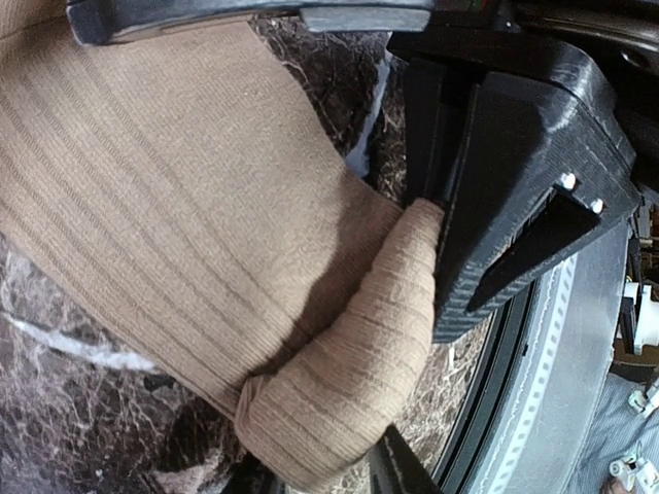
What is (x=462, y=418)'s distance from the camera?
156 mm

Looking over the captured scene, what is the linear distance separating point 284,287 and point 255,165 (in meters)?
0.033

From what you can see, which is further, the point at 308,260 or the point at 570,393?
the point at 570,393

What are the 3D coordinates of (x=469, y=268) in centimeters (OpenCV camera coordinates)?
(3.6, 0.5, 8.1)

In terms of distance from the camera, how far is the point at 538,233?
91 mm

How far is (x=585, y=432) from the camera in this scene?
402 mm

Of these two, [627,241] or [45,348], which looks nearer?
[45,348]

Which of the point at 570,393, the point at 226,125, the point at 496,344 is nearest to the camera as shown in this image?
the point at 226,125

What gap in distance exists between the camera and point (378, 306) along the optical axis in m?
0.086

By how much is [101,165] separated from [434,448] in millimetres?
173

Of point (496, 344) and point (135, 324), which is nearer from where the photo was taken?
point (135, 324)

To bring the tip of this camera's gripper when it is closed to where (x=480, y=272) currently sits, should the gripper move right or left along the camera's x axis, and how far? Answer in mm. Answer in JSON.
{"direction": "right", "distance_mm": 38}

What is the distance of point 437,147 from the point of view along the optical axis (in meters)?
0.088

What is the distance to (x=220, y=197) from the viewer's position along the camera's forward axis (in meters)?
0.084

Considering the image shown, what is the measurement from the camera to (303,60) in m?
0.096

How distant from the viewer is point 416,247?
8.7 cm

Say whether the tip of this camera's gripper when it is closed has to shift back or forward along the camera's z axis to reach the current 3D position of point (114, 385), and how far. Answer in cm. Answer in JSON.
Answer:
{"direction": "back", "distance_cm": 2.2}

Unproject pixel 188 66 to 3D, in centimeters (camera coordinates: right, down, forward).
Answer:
(-3.3, -4.6, 7.7)

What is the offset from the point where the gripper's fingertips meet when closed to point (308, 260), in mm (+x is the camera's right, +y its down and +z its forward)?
(-6, -51, 3)

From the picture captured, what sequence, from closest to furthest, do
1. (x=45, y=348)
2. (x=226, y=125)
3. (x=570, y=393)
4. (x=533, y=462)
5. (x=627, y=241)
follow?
(x=45, y=348), (x=226, y=125), (x=533, y=462), (x=570, y=393), (x=627, y=241)

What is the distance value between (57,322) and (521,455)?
0.303m

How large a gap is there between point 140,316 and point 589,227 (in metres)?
0.119

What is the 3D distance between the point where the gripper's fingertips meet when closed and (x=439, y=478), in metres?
0.106

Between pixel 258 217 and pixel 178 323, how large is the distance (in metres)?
0.033

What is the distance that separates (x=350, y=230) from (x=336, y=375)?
4.1 centimetres

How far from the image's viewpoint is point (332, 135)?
103 millimetres

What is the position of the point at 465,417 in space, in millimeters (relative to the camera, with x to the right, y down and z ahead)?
(75, 87, 157)
